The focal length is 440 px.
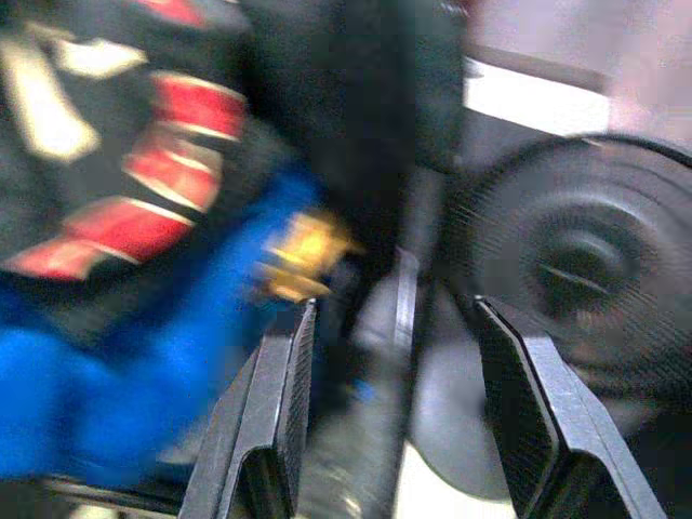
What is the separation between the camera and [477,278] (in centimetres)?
55.2

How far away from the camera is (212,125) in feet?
0.46

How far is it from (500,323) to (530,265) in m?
0.46

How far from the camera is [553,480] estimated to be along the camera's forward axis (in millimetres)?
72

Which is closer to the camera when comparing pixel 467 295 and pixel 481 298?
pixel 481 298

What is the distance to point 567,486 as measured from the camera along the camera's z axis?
0.07 meters

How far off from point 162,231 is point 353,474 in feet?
1.33

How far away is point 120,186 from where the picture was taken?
5.28 inches

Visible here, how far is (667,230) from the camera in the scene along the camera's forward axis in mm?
433

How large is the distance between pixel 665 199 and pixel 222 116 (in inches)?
17.81

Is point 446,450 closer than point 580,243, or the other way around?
point 580,243

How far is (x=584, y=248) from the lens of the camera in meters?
0.48

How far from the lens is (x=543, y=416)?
73 millimetres

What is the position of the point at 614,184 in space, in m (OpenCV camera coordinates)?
(0.273, -0.074, 0.445)

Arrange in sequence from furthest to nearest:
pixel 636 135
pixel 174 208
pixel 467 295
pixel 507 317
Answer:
pixel 467 295 → pixel 636 135 → pixel 174 208 → pixel 507 317

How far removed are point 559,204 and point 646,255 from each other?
98 mm

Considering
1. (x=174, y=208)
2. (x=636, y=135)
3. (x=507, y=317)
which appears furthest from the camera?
(x=636, y=135)

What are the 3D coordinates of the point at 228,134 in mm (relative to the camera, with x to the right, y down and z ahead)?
(-38, -40, 144)

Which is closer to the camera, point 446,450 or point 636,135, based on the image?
point 636,135

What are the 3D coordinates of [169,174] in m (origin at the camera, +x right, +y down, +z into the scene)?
(-0.056, -0.026, 0.139)

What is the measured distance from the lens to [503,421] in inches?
3.66

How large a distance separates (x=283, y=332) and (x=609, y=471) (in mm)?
59

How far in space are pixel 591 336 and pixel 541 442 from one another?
1.652 ft
